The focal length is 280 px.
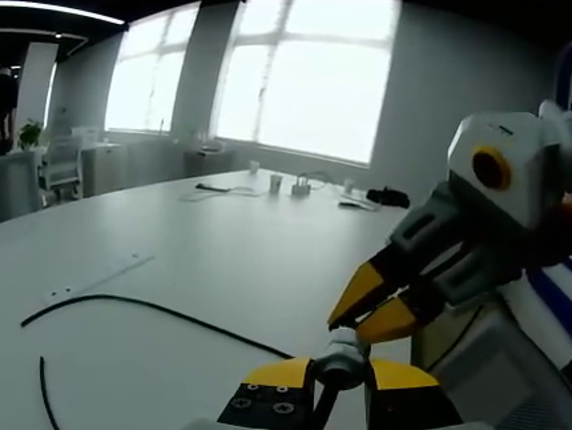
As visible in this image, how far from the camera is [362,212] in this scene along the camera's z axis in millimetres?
1370

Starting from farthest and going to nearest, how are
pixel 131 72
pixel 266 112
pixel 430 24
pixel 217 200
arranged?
pixel 131 72
pixel 266 112
pixel 430 24
pixel 217 200

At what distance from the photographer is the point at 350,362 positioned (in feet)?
0.32

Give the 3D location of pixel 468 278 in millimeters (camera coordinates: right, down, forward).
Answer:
(111, 39, 143)

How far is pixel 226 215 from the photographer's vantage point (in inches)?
39.44

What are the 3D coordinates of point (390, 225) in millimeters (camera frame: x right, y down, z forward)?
(466, 45, 1201)

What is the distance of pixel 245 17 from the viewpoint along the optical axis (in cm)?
274.8

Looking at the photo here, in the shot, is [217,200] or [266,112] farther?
[266,112]

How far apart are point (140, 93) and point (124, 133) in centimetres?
64.8

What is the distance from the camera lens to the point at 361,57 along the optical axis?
2262 millimetres

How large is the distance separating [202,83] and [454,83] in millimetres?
2705

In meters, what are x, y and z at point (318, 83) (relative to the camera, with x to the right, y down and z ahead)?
(0.268, -1.271, 2.493)

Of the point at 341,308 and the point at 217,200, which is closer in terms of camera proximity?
the point at 341,308

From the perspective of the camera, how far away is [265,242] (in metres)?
0.80

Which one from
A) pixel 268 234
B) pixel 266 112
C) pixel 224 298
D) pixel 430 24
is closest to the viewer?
pixel 224 298

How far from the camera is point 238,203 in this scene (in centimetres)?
119.4

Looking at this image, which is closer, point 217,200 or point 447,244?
point 447,244

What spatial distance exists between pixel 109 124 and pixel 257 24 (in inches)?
122.53

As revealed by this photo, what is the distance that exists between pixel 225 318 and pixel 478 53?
264.8 cm

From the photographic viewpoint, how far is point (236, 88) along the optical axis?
2.92 meters

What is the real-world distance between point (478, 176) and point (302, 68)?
2794 mm

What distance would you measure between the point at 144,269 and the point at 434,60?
252.0 cm

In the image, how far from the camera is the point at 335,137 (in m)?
2.52
